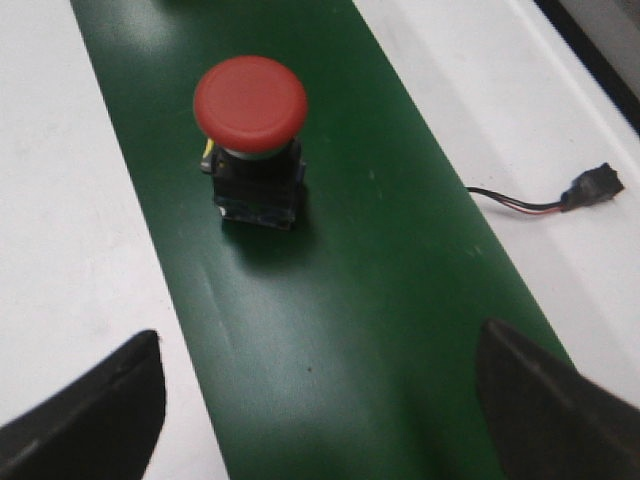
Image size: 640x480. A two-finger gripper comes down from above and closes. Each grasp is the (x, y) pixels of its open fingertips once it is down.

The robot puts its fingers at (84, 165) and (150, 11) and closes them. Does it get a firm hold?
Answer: No

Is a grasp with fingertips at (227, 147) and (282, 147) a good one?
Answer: No

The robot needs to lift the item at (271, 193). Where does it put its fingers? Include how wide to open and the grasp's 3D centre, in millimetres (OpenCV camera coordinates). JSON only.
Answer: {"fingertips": [[174, 152], [332, 142]], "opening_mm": 59, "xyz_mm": [-23, -30, 183]}

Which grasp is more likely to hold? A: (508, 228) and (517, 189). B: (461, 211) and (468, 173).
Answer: A

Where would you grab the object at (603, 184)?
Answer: [[564, 146], [606, 235]]

